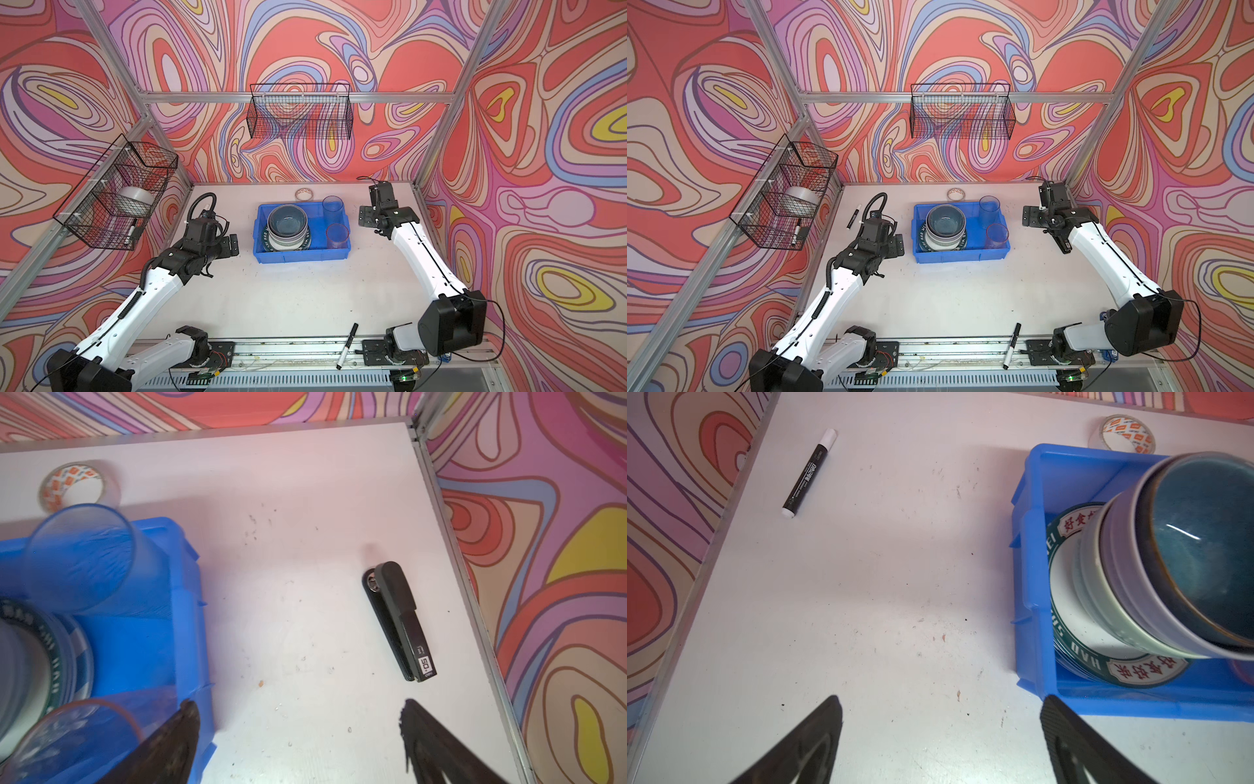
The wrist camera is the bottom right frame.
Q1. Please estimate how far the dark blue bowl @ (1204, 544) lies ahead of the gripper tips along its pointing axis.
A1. 142 mm.

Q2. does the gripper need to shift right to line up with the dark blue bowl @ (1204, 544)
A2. Yes.

